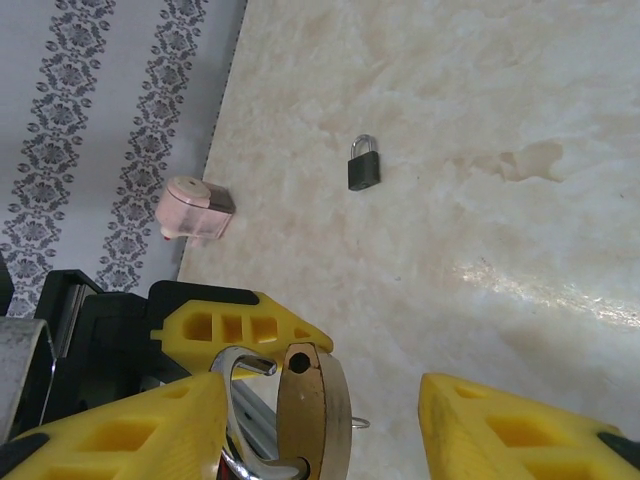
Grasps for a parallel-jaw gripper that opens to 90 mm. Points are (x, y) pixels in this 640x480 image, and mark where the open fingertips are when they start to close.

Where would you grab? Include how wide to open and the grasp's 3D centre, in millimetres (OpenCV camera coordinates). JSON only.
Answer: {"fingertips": [[346, 173], [388, 158]], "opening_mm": 51, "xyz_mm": [43, -72, 365]}

